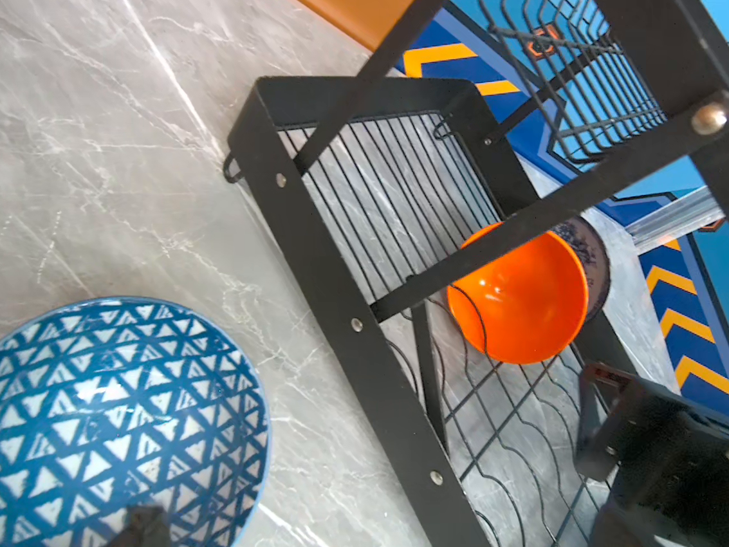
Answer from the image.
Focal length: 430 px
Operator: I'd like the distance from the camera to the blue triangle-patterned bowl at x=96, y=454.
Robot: 21.0 centimetres
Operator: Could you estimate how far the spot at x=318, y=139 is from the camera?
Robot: 24.5 centimetres
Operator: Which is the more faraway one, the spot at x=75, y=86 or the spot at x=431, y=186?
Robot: The spot at x=431, y=186
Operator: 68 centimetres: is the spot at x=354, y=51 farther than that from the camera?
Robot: No
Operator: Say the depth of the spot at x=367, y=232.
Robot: 37.7 centimetres
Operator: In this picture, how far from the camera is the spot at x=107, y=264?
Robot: 25.2 centimetres
